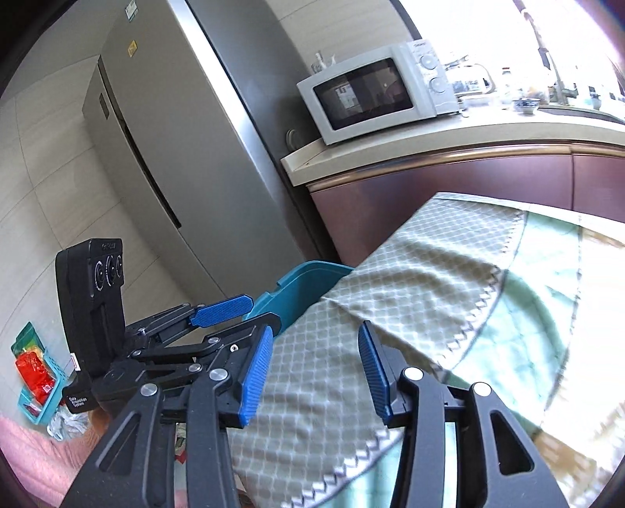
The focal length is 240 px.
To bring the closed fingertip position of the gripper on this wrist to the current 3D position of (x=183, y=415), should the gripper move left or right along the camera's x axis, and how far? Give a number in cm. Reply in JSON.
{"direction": "left", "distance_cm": 4.6}

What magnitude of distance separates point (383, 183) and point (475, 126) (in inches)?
10.55

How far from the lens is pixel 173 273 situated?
115.9cm

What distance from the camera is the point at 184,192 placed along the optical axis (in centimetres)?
69.4

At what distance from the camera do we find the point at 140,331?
152mm

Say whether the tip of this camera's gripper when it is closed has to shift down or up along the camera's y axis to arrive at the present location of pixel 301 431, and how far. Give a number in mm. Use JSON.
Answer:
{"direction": "down", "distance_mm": 90}

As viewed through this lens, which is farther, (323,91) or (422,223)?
(323,91)

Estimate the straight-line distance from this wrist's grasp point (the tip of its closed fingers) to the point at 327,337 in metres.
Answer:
0.10

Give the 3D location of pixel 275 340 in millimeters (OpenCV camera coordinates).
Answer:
(-42, 76, 251)

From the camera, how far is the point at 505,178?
15.01 inches

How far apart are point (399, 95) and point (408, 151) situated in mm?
239

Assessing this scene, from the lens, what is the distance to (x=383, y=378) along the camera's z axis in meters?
0.08

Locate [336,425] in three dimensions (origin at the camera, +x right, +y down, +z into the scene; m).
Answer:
(0.017, 0.116, 0.153)

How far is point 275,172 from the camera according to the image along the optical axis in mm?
600

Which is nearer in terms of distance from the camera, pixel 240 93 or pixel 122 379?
pixel 122 379

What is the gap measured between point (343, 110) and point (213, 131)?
0.40 metres

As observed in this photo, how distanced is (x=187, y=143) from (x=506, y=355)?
31.10 inches

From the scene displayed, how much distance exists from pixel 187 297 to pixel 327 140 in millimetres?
1148

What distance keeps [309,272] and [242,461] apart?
0.36 metres

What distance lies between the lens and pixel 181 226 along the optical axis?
0.83 metres

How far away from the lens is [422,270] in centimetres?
23.6

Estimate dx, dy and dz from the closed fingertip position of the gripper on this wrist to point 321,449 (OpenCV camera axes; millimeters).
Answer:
(4, 94, 11)

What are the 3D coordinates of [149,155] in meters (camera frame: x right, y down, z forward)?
(-0.593, -0.413, 0.637)

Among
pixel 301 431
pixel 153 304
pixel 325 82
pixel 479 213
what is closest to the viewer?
pixel 301 431

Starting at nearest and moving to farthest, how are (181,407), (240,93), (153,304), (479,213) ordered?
(181,407)
(479,213)
(240,93)
(153,304)

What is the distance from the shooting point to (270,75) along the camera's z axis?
59.5 cm

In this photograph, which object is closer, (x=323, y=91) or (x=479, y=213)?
(x=479, y=213)
